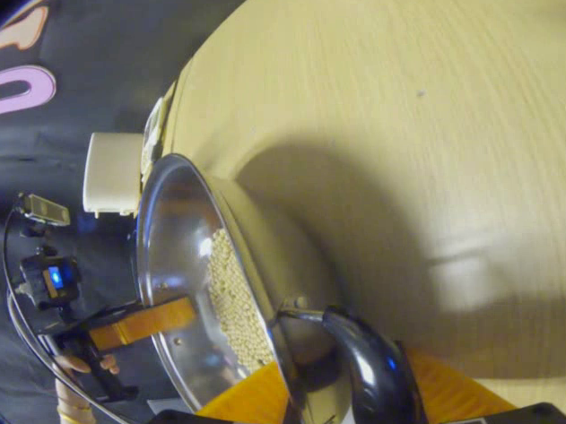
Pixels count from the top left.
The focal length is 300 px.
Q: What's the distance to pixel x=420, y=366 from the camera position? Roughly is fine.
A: About 9 cm.
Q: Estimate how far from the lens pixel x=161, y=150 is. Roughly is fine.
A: About 48 cm.
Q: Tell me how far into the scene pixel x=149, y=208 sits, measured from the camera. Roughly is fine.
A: About 27 cm.
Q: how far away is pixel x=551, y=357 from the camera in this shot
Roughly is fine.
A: About 7 cm.
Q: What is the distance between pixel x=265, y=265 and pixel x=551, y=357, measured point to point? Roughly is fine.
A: About 14 cm.
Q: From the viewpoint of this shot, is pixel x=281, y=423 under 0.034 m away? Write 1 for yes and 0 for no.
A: 0
